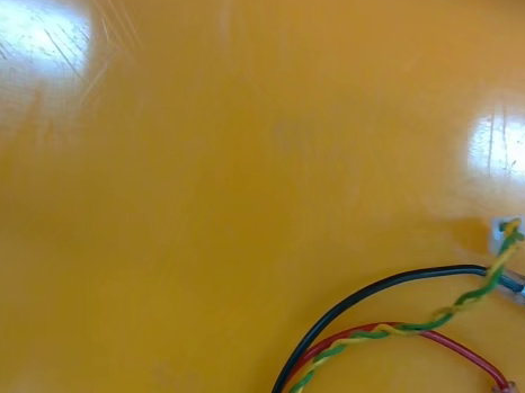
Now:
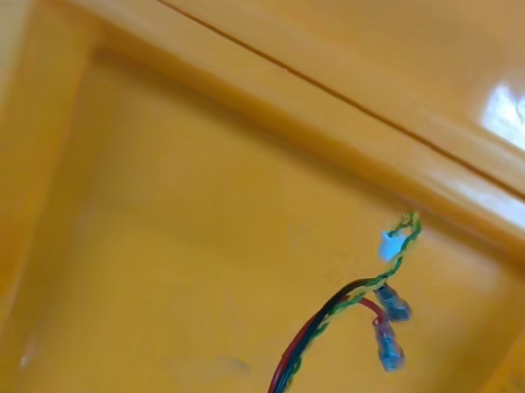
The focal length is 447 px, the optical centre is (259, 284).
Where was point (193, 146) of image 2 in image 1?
out of view
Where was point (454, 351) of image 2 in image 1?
out of view
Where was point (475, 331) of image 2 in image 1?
out of view
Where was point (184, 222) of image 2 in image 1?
out of view
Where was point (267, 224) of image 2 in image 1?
[187, 122]
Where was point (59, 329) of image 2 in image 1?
out of view
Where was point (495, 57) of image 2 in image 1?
out of view
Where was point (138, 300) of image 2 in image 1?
out of view
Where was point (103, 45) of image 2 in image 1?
out of view
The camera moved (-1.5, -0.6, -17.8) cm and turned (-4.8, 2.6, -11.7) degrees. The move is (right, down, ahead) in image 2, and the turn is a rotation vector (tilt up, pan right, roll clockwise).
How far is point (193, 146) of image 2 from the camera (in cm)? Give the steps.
In image 1: out of view, so can't triangulate
Depth ~ 24.6 cm
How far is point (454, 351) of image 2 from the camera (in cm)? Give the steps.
In image 1: out of view, so can't triangulate
Depth ~ 28.8 cm
